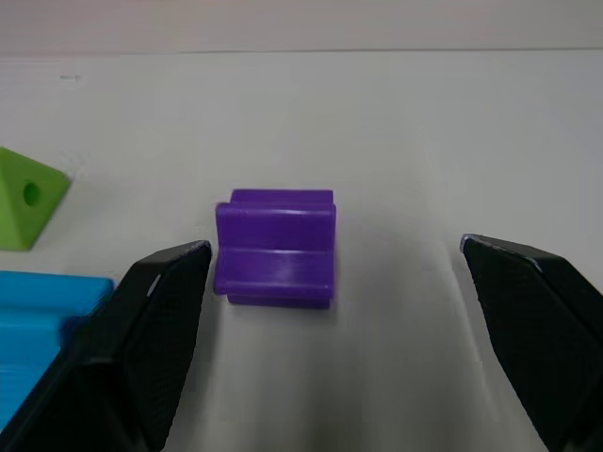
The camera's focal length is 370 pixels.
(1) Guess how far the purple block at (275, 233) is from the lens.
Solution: 91 millimetres
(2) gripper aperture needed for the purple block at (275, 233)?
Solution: 29 millimetres
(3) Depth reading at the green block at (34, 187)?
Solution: 116 millimetres
